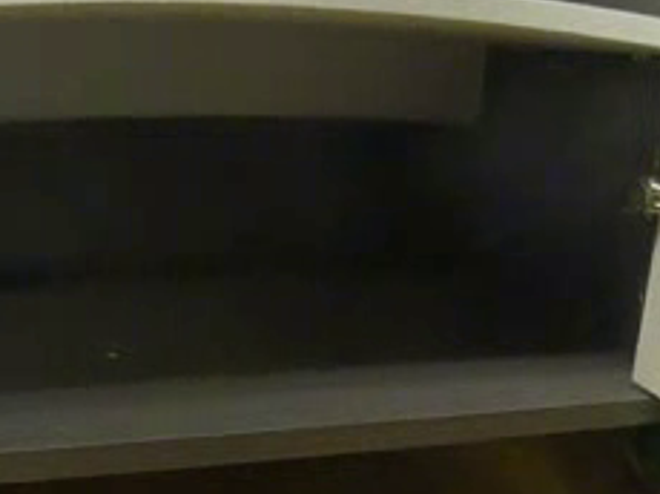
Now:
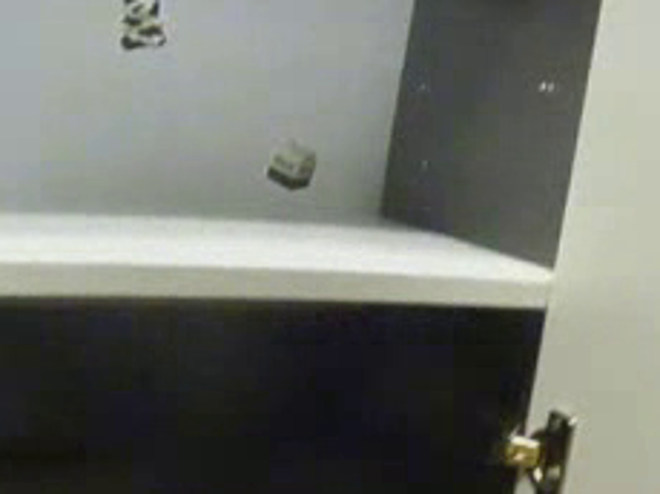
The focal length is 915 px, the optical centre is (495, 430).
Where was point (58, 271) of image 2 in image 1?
out of view
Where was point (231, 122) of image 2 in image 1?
out of view
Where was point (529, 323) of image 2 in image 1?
out of view
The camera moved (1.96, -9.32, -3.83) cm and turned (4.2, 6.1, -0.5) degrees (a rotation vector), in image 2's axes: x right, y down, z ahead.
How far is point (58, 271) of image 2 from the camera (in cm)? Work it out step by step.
In image 1: out of view, so can't triangulate
Depth by eye: about 30.7 cm
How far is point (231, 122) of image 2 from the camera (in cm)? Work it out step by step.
In image 1: out of view, so can't triangulate
Depth by eye: about 57.2 cm
